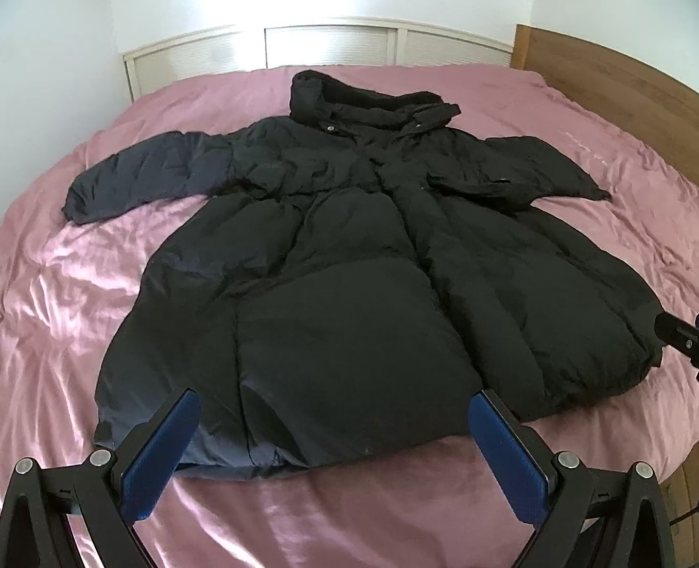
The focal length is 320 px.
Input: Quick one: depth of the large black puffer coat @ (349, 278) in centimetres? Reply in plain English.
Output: The camera is 26.6 cm from the large black puffer coat @ (349, 278).
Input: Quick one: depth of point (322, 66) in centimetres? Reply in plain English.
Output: The camera is 121.2 cm from point (322, 66).
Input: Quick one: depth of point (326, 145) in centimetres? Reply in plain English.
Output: The camera is 53.3 cm from point (326, 145).
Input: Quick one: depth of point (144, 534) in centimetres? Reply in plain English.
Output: The camera is 13.7 cm from point (144, 534).
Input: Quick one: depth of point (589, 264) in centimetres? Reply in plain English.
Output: The camera is 33.8 cm from point (589, 264).
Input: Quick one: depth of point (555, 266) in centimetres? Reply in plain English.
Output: The camera is 30.2 cm from point (555, 266).
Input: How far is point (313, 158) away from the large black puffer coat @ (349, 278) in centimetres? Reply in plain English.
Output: About 24.3 cm.
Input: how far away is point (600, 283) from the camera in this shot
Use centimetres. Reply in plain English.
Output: About 30.9 cm.
